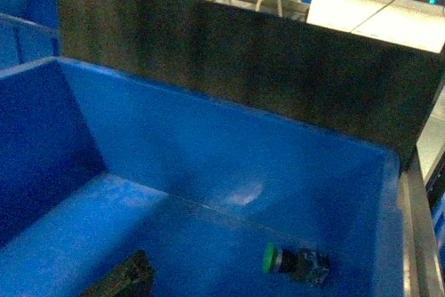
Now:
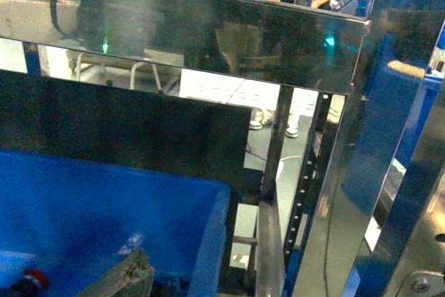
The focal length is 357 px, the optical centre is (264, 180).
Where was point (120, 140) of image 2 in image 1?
[271, 83]
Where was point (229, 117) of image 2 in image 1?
[416, 66]
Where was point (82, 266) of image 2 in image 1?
[211, 215]
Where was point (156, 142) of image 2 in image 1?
[314, 89]
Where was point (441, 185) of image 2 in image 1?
out of view
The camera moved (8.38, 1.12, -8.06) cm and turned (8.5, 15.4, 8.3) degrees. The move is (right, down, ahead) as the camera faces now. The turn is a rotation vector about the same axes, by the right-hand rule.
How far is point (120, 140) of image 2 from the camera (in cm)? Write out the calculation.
Match in image 1: (271, 83)
Lens distortion: small
With the camera's turn undone = (271, 83) rotated by (-8.5, -15.4, -8.3) degrees = (164, 143)
Parallax in x = 164 - 120 = 44 px
Pixels from centre = 164 - 264 = -100 px
Depth = (focal length * move right - pixels from centre * move ahead) / parallax = (357 * 8.38 - (-100) * (-8.06)) / 44 = (2991.66 - 806) / 44 = 2185.66 / 44 = 49.7 cm
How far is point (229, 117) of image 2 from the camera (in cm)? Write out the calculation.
Match in image 1: (416, 66)
Lens distortion: small
With the camera's turn undone = (416, 66) rotated by (-8.5, -15.4, -8.3) degrees = (297, 116)
Parallax in x = 297 - 229 = 68 px
Pixels from centre = 297 - 264 = 33 px
Depth = (focal length * move right - pixels from centre * move ahead) / parallax = (357 * 8.38 - 33 * (-8.06)) / 68 = (2991.66 - (-265.98)) / 68 = 3257.64 / 68 = 47.9 cm
